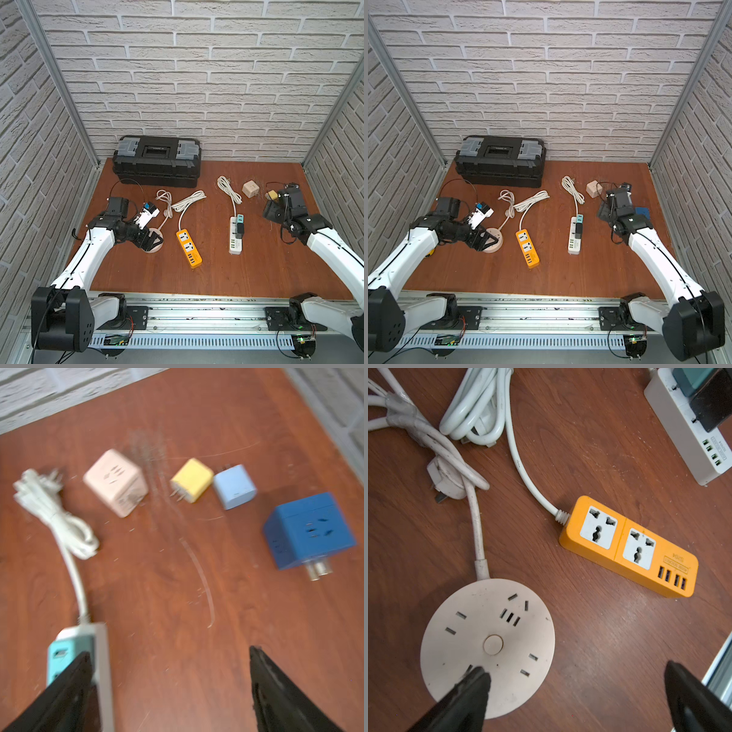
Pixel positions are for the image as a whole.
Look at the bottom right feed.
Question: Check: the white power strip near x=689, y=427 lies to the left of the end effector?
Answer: No.

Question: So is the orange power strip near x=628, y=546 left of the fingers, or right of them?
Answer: Right, as far as I can tell.

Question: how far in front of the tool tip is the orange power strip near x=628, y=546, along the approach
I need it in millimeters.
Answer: It's 130 mm.

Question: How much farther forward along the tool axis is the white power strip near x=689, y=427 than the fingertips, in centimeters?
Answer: About 25.1 cm along the axis.

